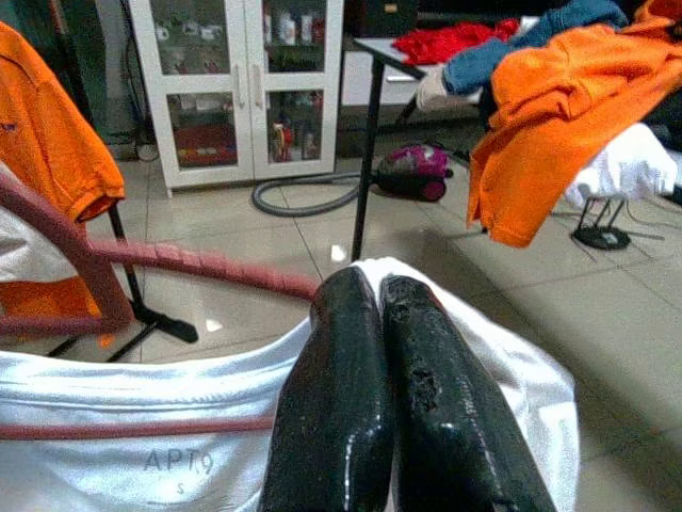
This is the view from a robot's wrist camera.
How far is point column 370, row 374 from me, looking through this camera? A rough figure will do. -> ~6 cm
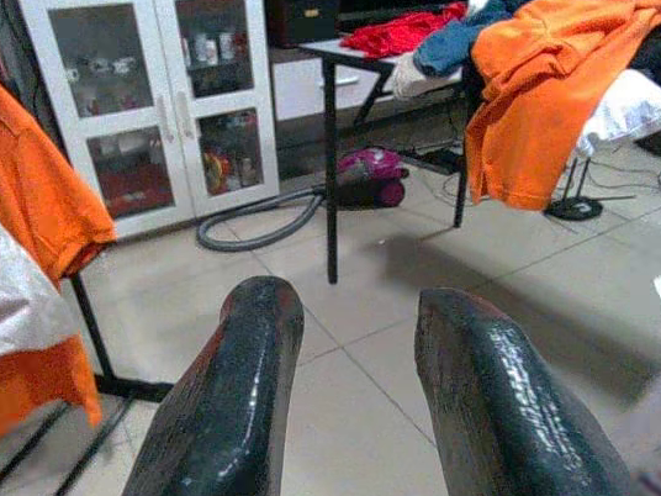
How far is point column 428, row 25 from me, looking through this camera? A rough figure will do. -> ~111 cm
